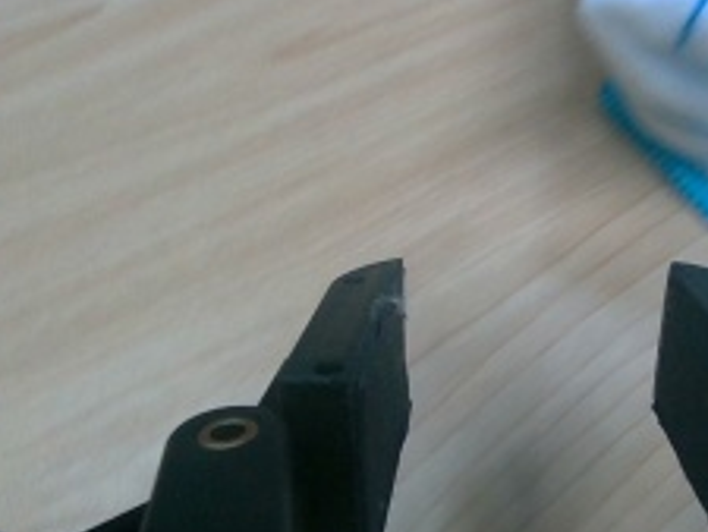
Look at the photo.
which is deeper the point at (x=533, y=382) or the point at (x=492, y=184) point at (x=492, y=184)
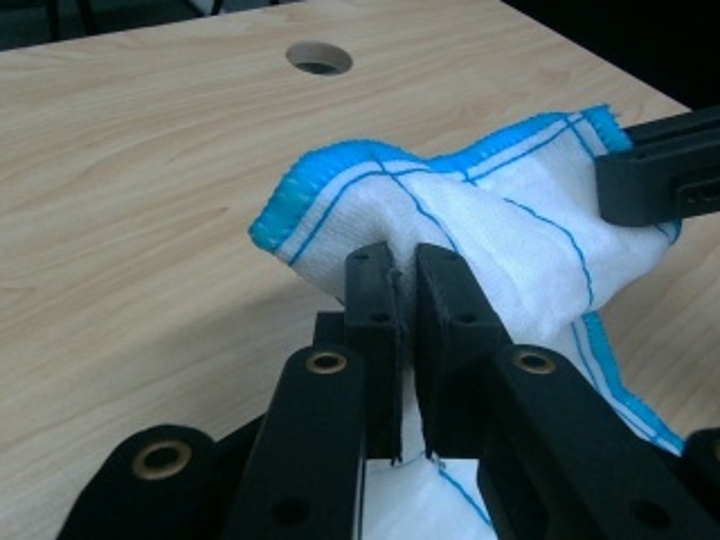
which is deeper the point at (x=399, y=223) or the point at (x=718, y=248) point at (x=718, y=248)
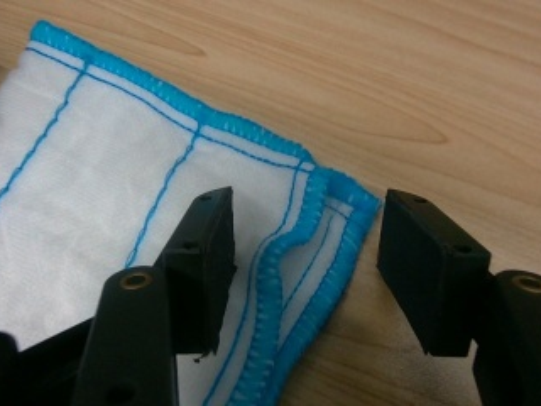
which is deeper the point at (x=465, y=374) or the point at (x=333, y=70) point at (x=333, y=70)
